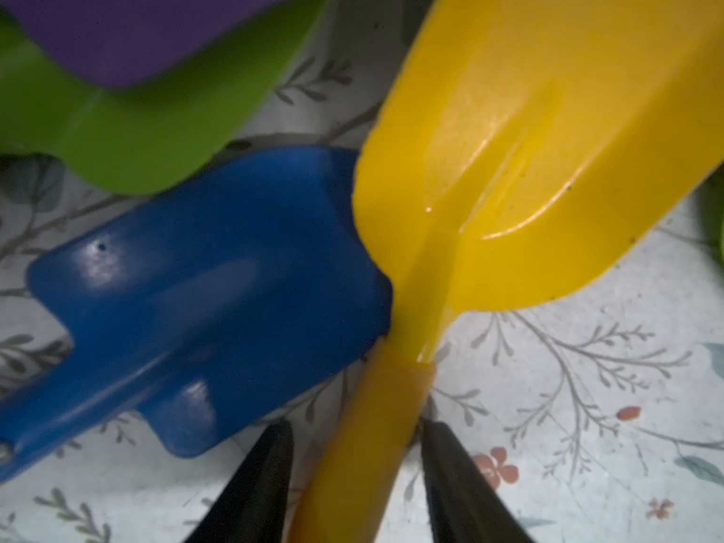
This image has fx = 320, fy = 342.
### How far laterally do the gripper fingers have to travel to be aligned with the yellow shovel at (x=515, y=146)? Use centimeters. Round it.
Right 3 centimeters

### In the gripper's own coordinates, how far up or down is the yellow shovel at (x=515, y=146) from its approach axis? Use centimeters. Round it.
Up 8 centimeters

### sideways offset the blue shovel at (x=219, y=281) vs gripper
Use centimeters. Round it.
Left 3 centimeters

